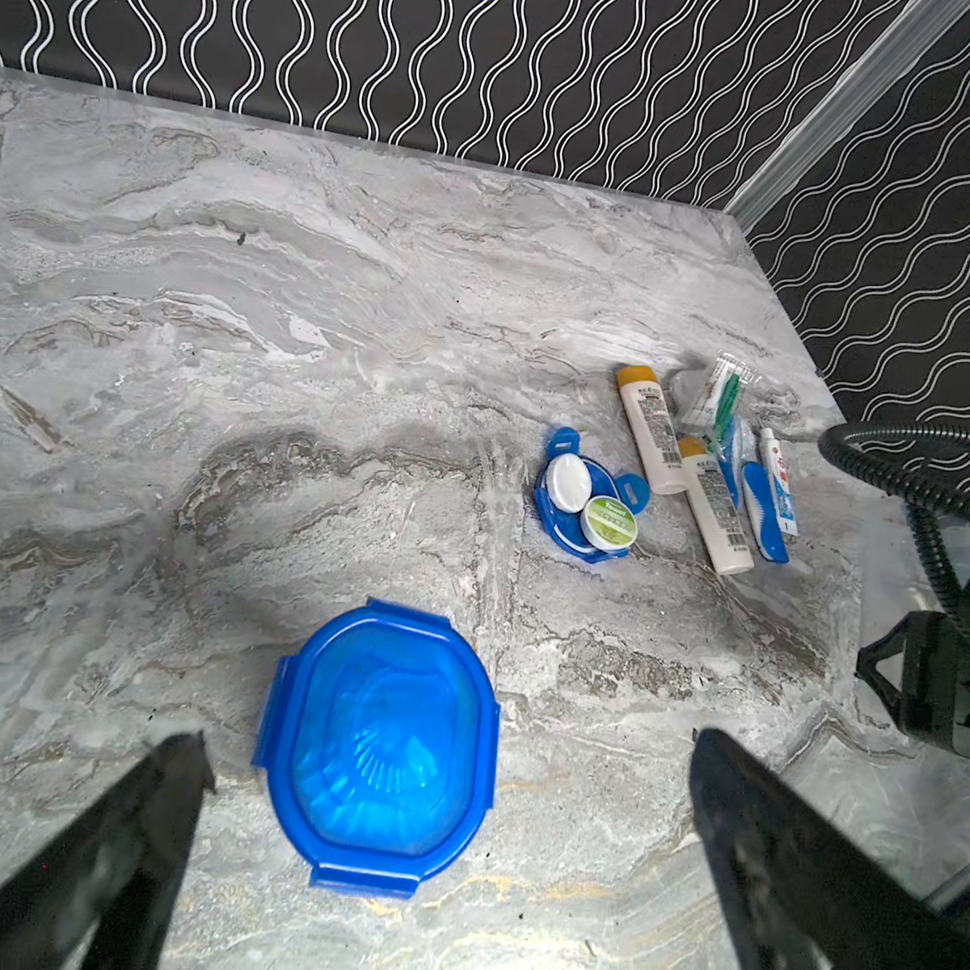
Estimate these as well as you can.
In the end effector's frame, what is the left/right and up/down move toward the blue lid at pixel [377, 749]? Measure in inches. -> Left 1 in; down 3 in.
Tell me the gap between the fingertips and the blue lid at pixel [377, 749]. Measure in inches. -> Around 4 in.
